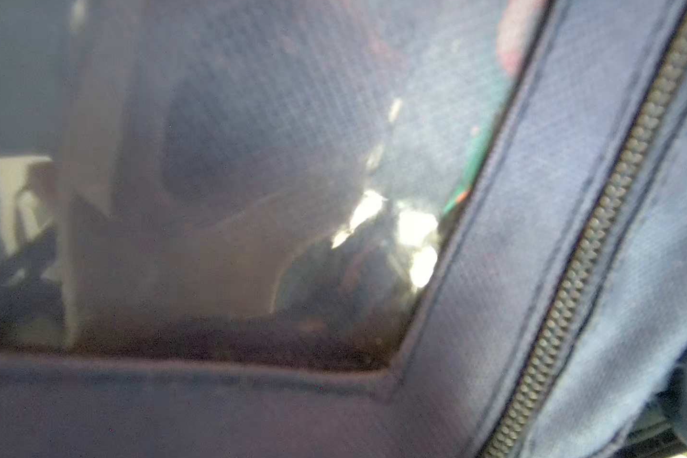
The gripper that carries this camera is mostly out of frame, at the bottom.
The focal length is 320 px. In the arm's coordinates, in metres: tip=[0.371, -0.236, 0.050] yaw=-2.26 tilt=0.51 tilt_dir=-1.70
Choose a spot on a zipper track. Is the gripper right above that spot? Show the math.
Zipper track: at (557, 326)
Where the gripper would land: (374, 457)
Error right in the image ~ 0.035 m
Error up in the image ~ 0.041 m
Image right, in the arm's axes = (cos(yaw), sin(yaw)) = (cos(-2.26), sin(-2.26)) = (-0.636, -0.772)
Image up, in the arm's axes = (-sin(yaw), cos(yaw)) = (0.772, -0.636)
Move = error right * image right + error up * image up = 0.035 * (-0.636, -0.772) + 0.041 * (0.772, -0.636) = (0.009, -0.053) m
Target = tip + move = (0.371, -0.236) + (0.009, -0.053) = (0.380, -0.289) m
Distance to move = sqrt(0.009**2 + (-0.053)**2) = 0.054 m
Lined up (within 0.02 m)? 0.054 >= 0.02, so no
